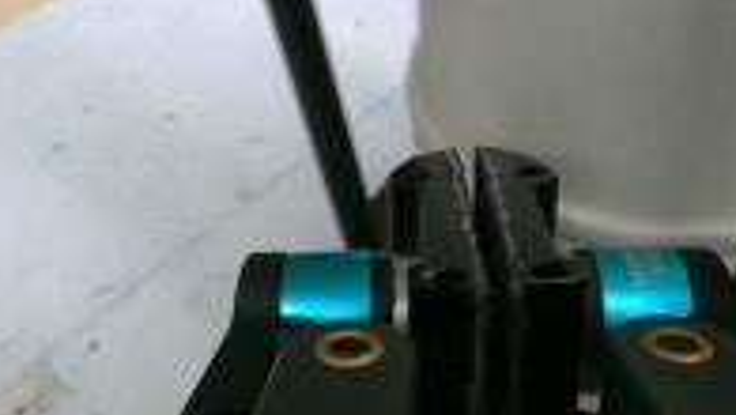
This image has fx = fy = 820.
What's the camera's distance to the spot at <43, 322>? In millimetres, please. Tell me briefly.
From the lens, the spot at <43, 322> is about 178 mm away.

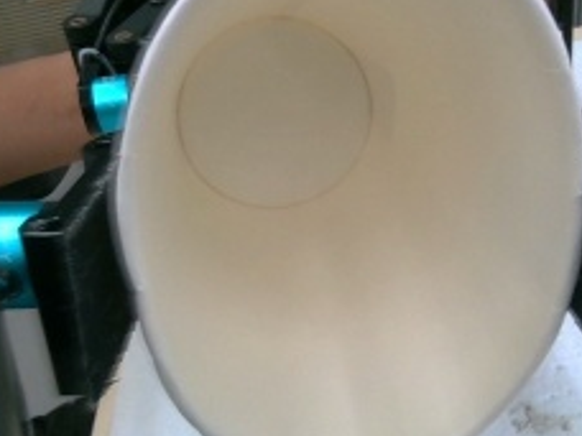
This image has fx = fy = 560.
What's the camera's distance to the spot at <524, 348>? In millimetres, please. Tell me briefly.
From the lens, the spot at <524, 348> is about 93 mm away.

